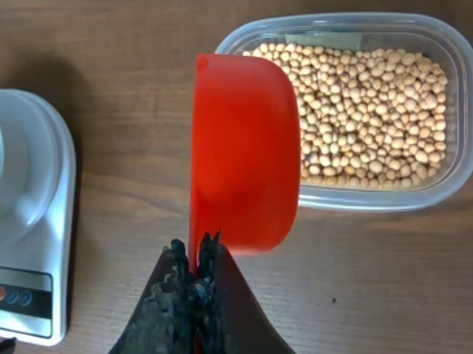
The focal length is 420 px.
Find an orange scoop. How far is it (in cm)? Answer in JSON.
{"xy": [245, 110], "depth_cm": 11.1}
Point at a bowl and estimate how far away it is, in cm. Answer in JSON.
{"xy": [344, 30], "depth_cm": 26.9}
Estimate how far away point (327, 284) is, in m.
0.307
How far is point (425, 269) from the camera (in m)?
0.290
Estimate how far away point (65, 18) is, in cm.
41.9
